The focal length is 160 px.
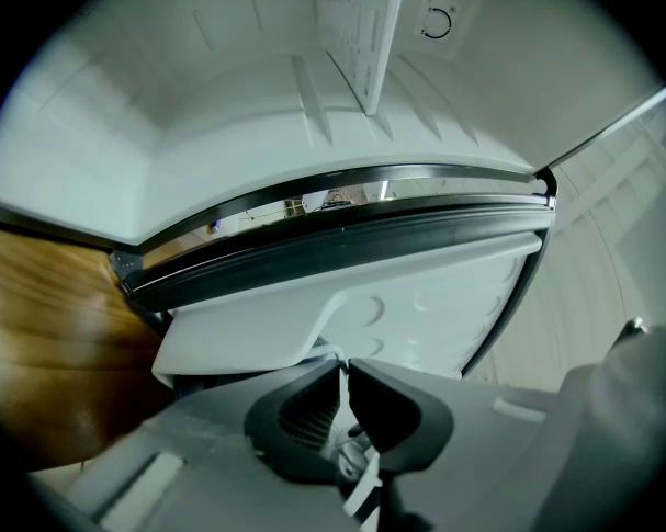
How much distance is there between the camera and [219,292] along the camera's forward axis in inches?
3.94

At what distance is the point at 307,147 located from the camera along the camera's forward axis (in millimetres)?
92

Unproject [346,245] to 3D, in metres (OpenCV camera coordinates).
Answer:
(0.007, -0.012, 0.093)

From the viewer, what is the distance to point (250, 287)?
0.10m

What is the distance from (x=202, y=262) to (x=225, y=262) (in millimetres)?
21

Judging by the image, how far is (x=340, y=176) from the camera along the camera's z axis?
104mm

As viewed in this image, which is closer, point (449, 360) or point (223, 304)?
point (223, 304)

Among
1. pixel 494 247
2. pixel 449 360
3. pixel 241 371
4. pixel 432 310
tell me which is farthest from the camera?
pixel 449 360

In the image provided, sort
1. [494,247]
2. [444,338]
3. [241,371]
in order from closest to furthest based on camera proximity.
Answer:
1. [241,371]
2. [494,247]
3. [444,338]

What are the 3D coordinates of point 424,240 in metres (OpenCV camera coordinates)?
(0.057, -0.016, 0.095)

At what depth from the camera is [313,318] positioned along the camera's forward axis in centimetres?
8.8

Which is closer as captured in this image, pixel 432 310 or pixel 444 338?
pixel 432 310

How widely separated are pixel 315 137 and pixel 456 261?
127 mm

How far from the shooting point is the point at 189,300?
0.10 metres

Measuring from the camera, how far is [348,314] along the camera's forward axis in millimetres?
138

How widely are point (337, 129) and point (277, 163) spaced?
0.04 m

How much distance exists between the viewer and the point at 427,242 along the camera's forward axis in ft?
0.32

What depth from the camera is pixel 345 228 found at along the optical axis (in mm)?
93

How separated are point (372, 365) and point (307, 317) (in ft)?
0.16

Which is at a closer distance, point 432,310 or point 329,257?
point 329,257

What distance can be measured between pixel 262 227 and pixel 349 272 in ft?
0.20

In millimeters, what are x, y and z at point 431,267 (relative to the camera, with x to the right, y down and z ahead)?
(66, 0, 100)

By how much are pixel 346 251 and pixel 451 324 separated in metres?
0.18
